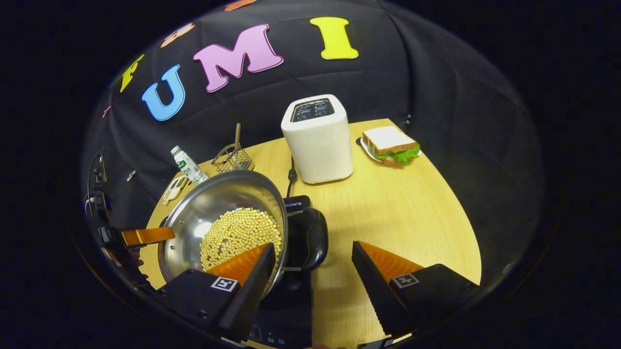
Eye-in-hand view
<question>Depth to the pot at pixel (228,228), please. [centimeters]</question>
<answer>Roughly 24.9 centimetres.</answer>
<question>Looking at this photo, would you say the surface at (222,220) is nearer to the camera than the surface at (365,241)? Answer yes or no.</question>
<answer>no</answer>
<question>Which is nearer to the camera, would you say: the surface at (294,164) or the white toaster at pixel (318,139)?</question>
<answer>The white toaster at pixel (318,139) is in front.</answer>
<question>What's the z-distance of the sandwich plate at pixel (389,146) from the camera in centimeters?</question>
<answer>30.4 centimetres.</answer>
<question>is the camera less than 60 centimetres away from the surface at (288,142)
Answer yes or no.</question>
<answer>yes</answer>
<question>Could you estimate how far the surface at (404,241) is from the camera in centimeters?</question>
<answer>I'd say 20.6 centimetres.</answer>
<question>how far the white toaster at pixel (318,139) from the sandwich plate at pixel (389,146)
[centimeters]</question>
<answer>Roughly 16.5 centimetres.</answer>
